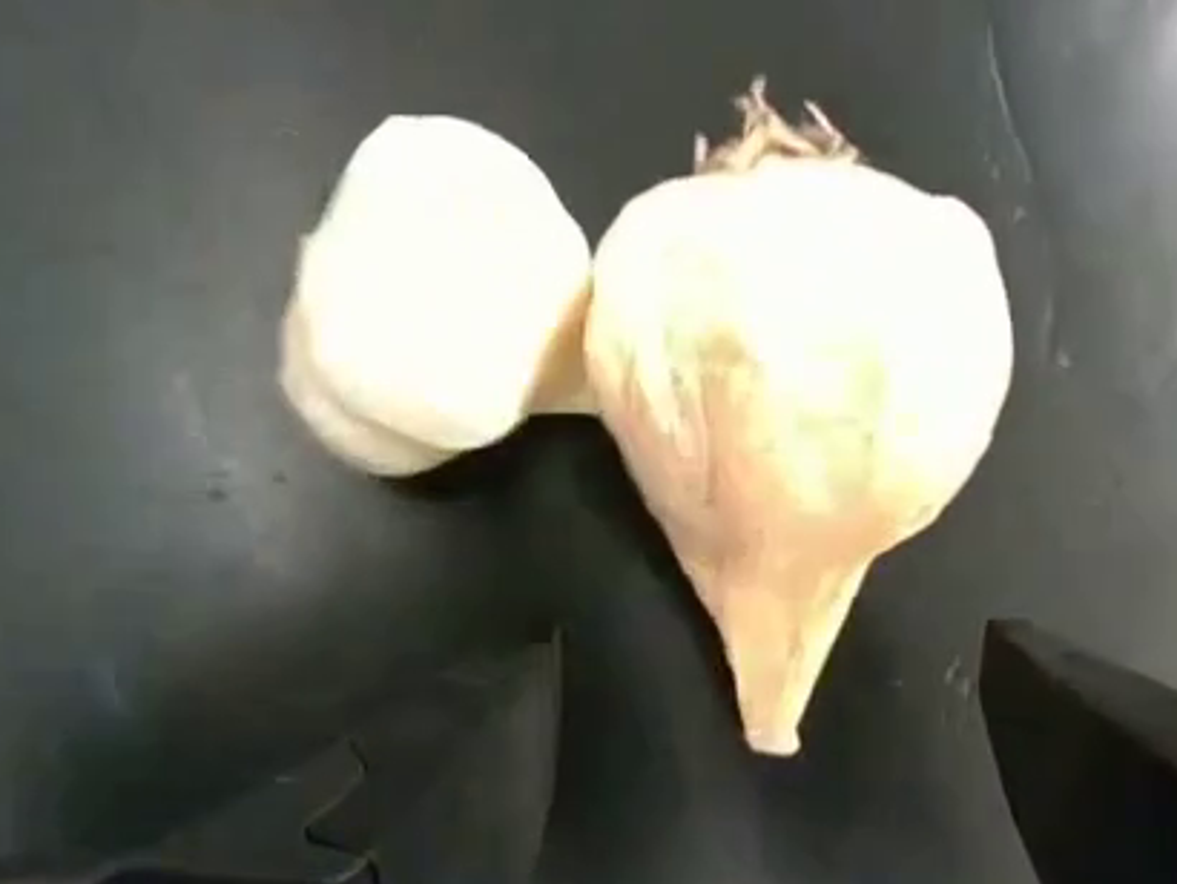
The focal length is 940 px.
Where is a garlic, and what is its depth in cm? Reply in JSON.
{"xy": [799, 328], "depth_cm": 8.3}
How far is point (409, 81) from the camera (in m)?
0.117
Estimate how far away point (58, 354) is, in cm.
10.5
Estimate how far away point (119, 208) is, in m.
0.108
